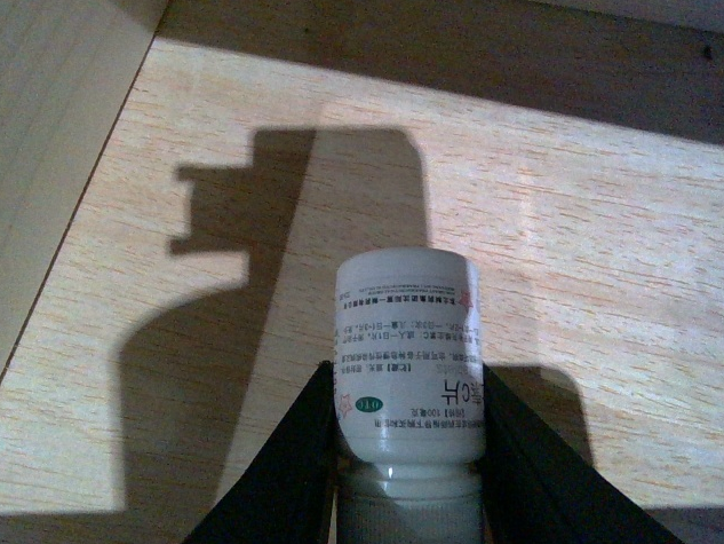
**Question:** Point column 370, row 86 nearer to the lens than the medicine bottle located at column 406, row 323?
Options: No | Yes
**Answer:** No

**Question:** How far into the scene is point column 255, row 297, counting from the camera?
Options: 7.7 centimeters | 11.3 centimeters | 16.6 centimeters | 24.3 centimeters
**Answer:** 11.3 centimeters

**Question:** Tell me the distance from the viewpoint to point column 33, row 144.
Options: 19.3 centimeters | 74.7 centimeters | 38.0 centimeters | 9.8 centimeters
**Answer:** 9.8 centimeters

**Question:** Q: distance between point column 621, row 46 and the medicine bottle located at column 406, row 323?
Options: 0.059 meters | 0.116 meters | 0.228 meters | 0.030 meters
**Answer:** 0.116 meters

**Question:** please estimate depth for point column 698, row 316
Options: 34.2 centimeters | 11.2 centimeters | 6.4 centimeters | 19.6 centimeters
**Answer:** 11.2 centimeters

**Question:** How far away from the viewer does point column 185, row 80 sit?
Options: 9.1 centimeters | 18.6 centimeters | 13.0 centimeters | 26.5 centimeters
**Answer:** 13.0 centimeters

